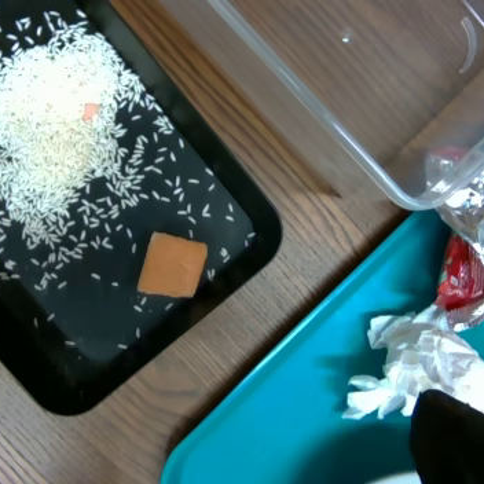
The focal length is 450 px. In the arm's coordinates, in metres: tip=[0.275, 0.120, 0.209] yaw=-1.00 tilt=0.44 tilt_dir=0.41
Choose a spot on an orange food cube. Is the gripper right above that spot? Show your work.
Orange food cube: pixel (176, 255)
Spot straight below the gripper: (176, 293)
Gap right in the image ≈ 0.000 m
Gap up in the image ≈ 0.025 m
Image right, in the arm's axes = (cos(yaw), sin(yaw)) = (cos(-1.00), sin(-1.00)) = (0.540, -0.841)
Image up, in the arm's axes = (-sin(yaw), cos(yaw)) = (0.841, 0.540)
Move = gap right · image right + gap up · image up = 0.000 · (0.540, -0.841) + 0.025 · (0.841, 0.540) = (0.021, 0.014) m
Target = tip + move = (0.275, 0.120) + (0.021, 0.014) = (0.296, 0.134) m
Distance to move = √(0.021² + 0.014²) = 0.025 m
Lined up (within 0.02 m)? 0.025 ≥ 0.02, so no
